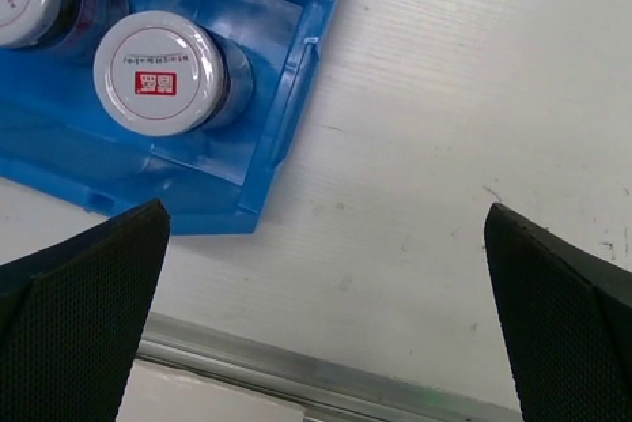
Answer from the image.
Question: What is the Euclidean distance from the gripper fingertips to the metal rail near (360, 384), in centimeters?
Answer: Looks like 26.4 cm.

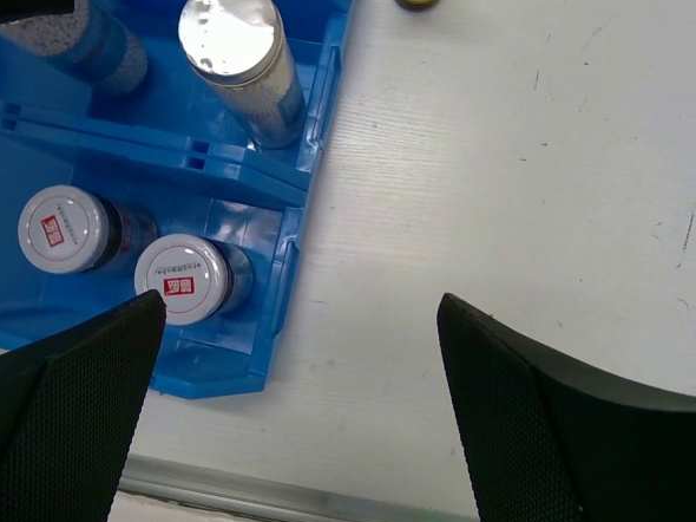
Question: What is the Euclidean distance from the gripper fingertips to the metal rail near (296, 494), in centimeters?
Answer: Looks like 30.5 cm.

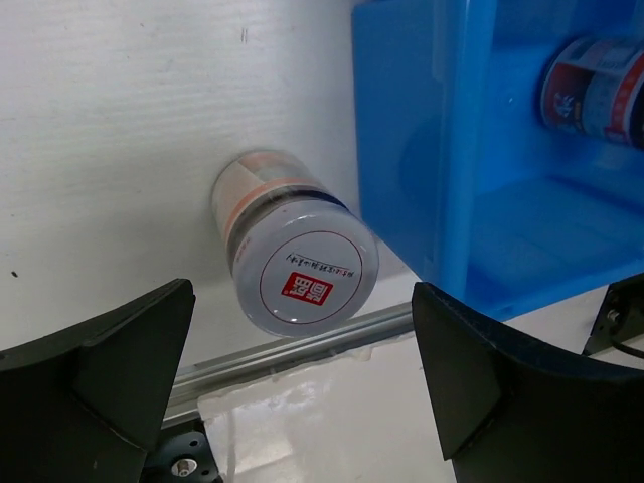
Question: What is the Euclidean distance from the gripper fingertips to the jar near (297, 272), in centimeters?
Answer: Looks like 1.0 cm.

